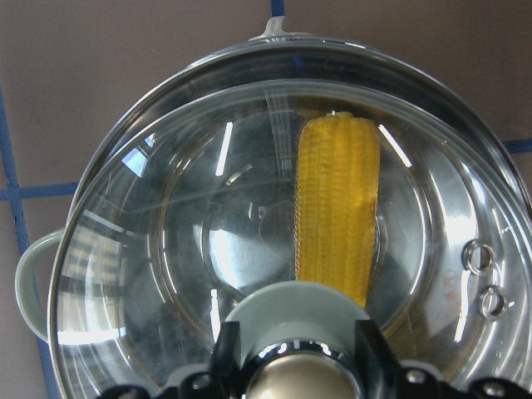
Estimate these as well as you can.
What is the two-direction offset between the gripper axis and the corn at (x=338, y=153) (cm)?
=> Right by 2.8cm / up by 7.9cm
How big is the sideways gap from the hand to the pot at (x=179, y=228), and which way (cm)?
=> Left by 7.3cm
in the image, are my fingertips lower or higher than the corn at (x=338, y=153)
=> Lower
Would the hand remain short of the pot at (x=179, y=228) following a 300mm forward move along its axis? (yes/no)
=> No
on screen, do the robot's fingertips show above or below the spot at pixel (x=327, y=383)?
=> Above
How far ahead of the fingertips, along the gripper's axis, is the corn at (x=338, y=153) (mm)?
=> 66mm
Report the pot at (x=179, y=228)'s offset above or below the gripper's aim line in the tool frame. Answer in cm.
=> Up by 2.9cm
